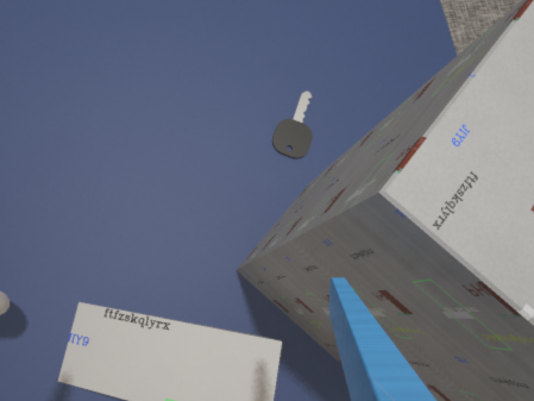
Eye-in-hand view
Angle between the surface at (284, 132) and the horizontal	0 deg
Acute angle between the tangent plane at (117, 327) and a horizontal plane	30 deg
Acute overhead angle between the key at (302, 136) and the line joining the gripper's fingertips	70 deg
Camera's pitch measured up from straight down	16 deg
